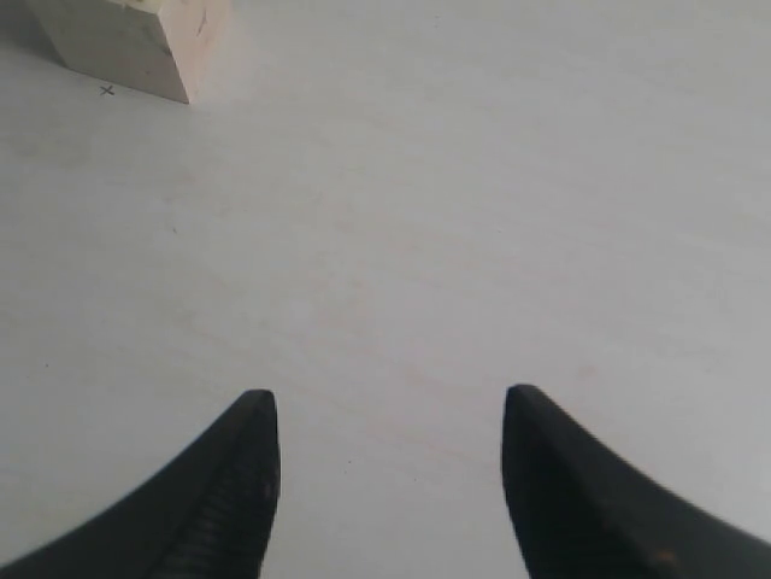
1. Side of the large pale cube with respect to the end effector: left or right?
Left
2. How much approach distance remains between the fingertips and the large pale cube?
25.3 centimetres
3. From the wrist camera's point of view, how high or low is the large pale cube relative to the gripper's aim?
7.2 centimetres up
